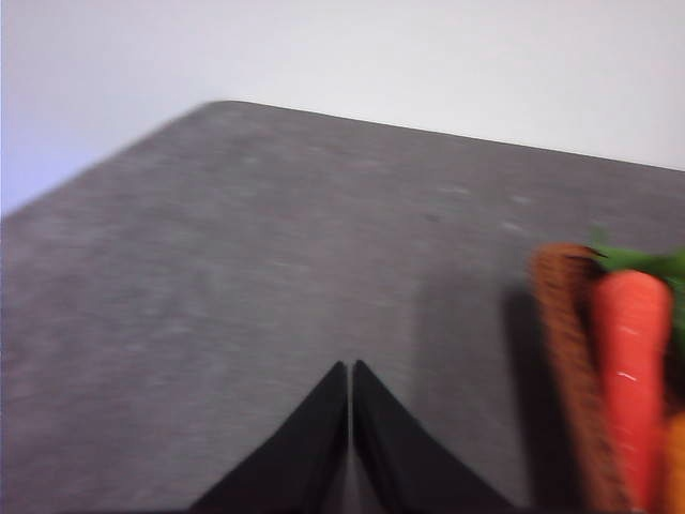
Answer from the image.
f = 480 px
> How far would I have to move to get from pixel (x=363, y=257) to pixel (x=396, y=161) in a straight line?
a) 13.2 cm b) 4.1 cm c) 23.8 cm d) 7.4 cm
c)
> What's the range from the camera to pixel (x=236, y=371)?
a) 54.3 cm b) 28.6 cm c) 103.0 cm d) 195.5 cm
b)
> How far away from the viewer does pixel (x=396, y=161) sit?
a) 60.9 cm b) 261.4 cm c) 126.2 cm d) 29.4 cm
a)
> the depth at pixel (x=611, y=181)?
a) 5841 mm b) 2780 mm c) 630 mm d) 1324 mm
c)
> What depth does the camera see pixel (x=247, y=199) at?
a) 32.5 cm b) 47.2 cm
b)
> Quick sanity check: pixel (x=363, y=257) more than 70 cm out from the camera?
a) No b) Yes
a)
